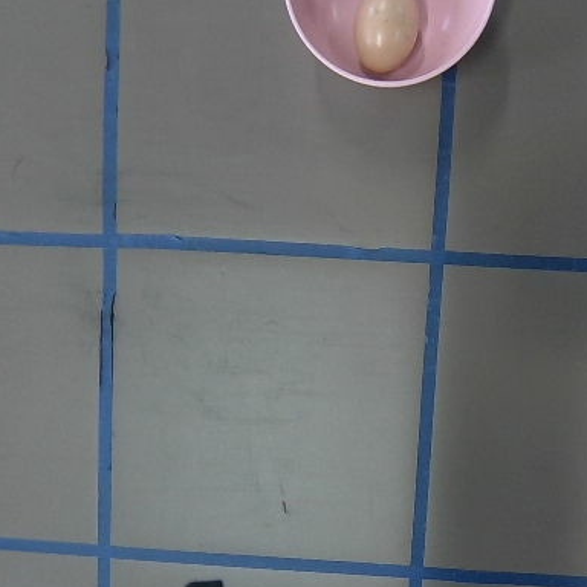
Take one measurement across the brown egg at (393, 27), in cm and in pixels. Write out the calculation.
Actual size ~ 4.2 cm
Edges: (355, 27), (418, 27)
Apparent size = 418 - 355 = 63 px
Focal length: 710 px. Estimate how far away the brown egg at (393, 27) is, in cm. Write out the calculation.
Distance from the camera = focal length * actual size / apparent size = 710 * 4.2 / 63 = 47.3 cm
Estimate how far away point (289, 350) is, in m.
0.523
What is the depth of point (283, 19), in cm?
49.9
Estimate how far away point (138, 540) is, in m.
0.541
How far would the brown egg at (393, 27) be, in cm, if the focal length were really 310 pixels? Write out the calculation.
Distance from the camera = focal length * actual size / apparent size = 310 * 4.2 / 63 = 20.7 cm
